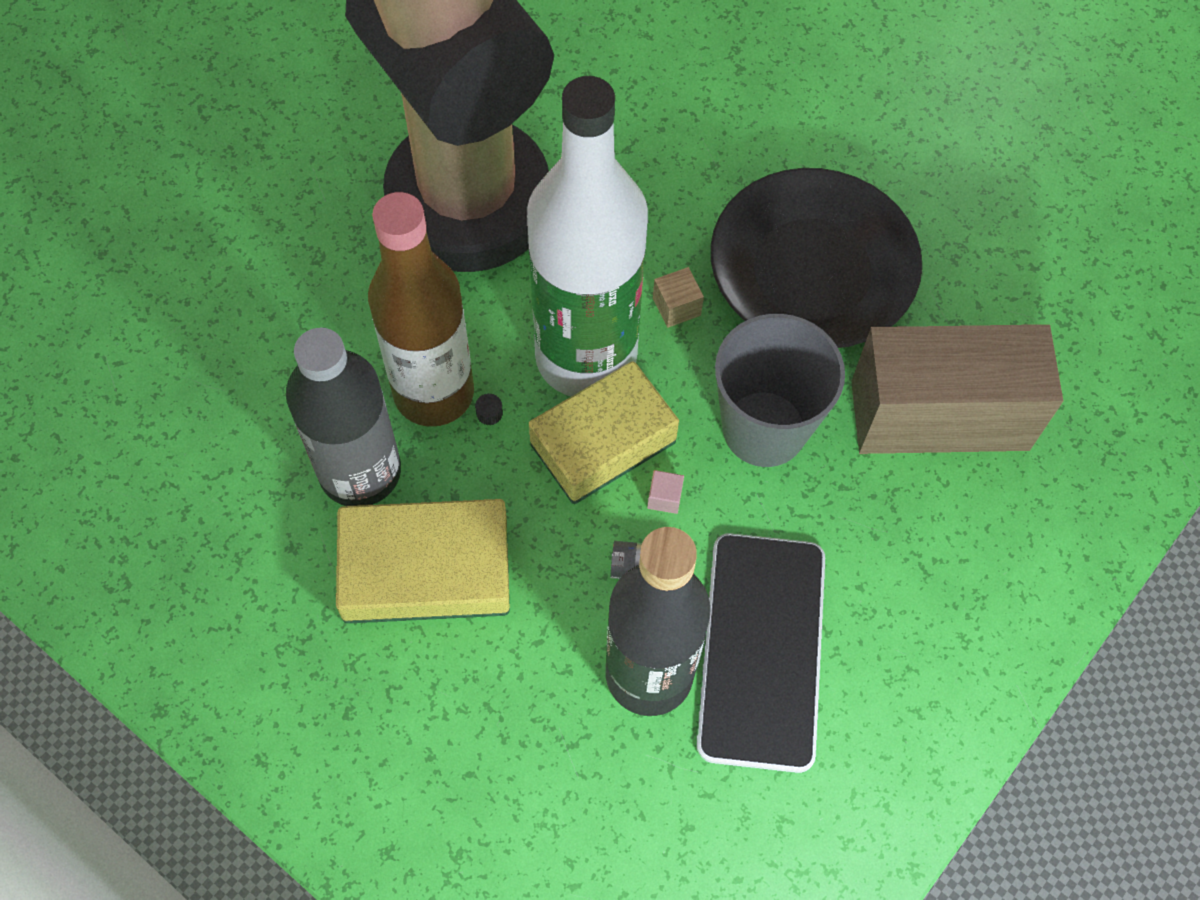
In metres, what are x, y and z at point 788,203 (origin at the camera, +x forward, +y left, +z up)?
(1.137, -0.146, 0.191)

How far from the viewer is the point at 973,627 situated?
1007 millimetres

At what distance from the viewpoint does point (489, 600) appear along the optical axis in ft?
3.21

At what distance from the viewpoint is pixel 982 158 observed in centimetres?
116.9

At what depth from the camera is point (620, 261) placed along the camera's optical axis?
915 millimetres

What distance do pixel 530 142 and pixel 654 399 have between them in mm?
240

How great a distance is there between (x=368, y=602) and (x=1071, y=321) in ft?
1.85

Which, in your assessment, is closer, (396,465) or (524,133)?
(396,465)

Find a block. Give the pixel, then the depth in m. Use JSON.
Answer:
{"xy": [677, 297], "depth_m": 1.081}

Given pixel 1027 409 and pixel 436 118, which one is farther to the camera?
pixel 1027 409

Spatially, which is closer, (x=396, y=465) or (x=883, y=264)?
(x=396, y=465)

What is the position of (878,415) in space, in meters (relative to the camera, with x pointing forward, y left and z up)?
(1.002, -0.190, 0.024)

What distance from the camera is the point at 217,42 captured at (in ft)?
3.96

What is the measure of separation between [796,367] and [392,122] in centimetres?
39.3

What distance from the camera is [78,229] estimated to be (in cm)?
113.1

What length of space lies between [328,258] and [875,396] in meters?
0.43

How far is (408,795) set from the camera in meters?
0.95

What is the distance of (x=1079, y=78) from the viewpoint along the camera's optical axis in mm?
1203
